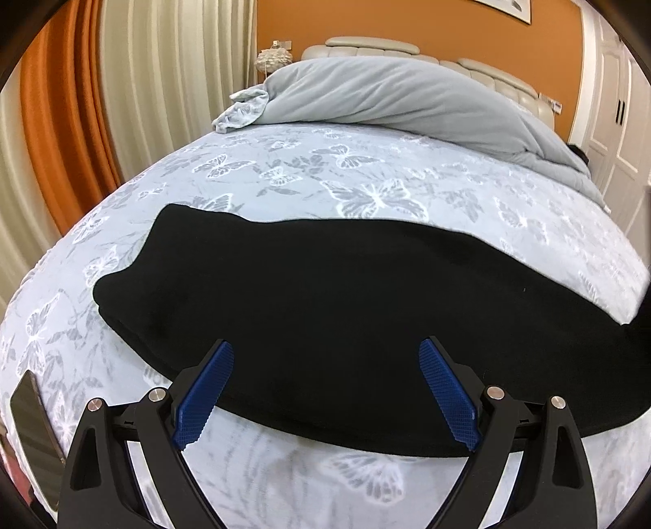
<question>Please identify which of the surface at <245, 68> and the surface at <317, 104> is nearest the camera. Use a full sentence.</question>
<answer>In the depth comparison of the surface at <245, 68> and the surface at <317, 104>, the closer one is the surface at <317, 104>.</answer>
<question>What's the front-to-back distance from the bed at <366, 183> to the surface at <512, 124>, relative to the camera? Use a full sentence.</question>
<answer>The surface at <512, 124> is more remote from the camera than the bed at <366, 183> by 0.163 m.</answer>
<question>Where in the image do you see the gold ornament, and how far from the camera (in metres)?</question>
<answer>I don't see the gold ornament anywhere in the frame.</answer>
